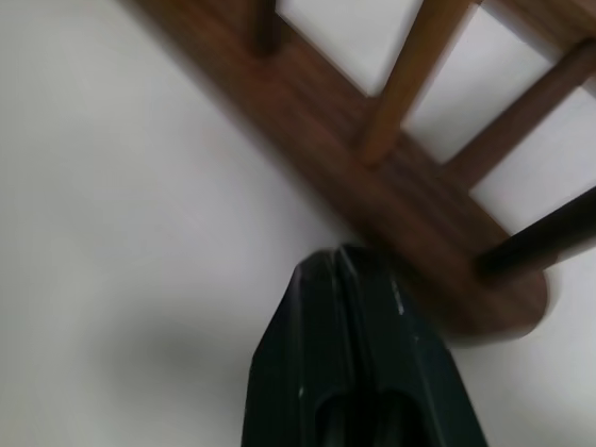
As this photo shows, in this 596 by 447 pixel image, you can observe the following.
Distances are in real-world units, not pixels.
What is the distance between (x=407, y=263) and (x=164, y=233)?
6.0 cm

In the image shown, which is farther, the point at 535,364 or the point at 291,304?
the point at 535,364

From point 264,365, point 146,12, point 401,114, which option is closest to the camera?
point 264,365

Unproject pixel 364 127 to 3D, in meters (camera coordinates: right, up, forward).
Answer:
(0.016, 0.023, 0.099)

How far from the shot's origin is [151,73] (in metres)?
0.124

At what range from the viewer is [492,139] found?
0.124 meters

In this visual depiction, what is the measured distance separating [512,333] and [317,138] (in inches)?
2.58

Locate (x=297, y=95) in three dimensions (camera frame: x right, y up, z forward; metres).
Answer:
(0.000, 0.033, 0.110)

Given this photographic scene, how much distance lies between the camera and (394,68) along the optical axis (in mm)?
81

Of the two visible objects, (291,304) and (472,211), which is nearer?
(291,304)

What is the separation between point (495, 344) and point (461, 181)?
0.044m

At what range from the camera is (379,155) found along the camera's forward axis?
10.1 centimetres

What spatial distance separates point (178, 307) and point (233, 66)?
2.50 inches

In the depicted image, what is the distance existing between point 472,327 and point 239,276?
0.181 ft

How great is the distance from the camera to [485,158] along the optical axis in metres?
0.121

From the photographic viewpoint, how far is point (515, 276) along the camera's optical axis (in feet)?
0.291

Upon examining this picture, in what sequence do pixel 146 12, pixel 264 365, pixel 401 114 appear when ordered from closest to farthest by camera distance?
pixel 264 365 < pixel 401 114 < pixel 146 12

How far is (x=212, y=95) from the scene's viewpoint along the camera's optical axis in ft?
0.404

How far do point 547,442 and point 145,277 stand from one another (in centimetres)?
10.0

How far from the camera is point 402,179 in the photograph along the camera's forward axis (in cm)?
10.5

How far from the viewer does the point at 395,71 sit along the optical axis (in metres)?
0.081

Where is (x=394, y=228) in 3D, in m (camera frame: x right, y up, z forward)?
(0.023, -0.001, 0.101)
